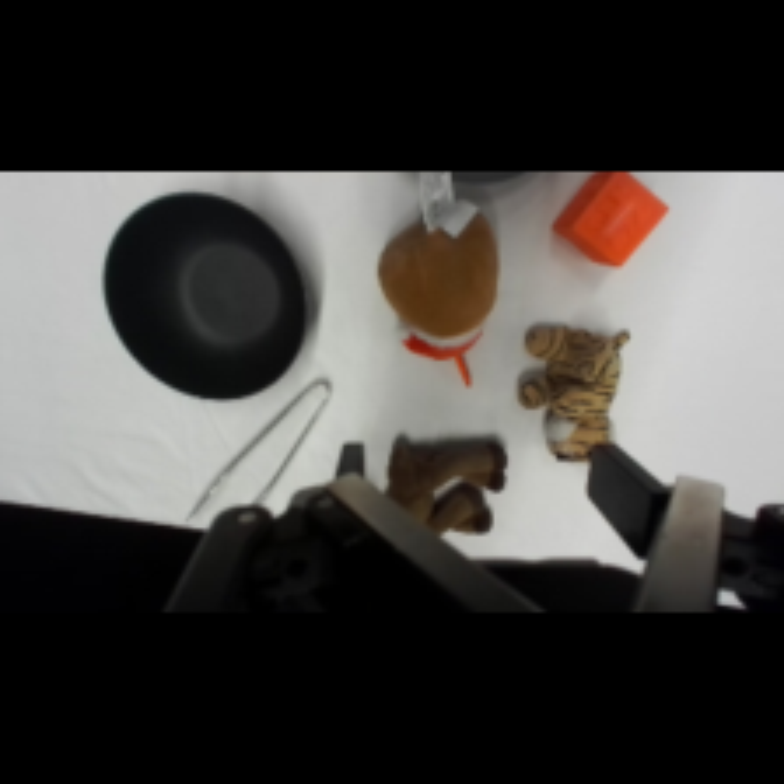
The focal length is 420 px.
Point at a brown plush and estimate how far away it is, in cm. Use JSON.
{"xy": [418, 470], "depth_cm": 43.3}
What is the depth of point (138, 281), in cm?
37.5
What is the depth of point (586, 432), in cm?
40.0
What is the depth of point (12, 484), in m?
0.510
